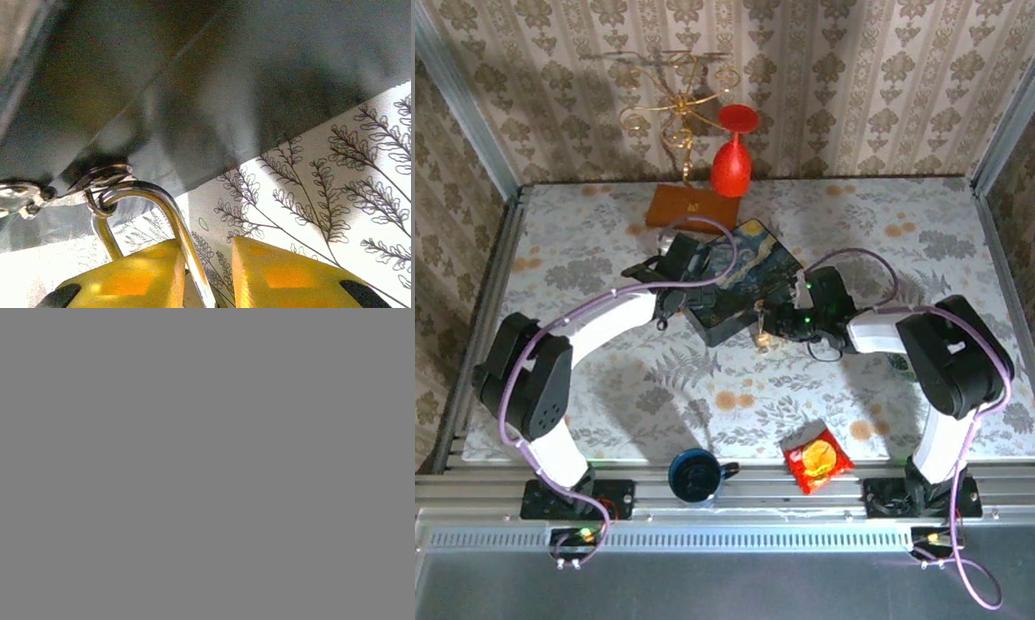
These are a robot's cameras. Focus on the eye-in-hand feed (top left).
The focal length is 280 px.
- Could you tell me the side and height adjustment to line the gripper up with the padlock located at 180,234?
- Left by 0.9 cm, then up by 0.8 cm.
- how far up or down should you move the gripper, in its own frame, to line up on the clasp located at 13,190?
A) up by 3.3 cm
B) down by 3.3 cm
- A)
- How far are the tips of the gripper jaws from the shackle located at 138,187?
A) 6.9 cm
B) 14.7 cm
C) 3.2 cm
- C)
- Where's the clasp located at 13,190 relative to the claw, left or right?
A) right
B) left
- B)
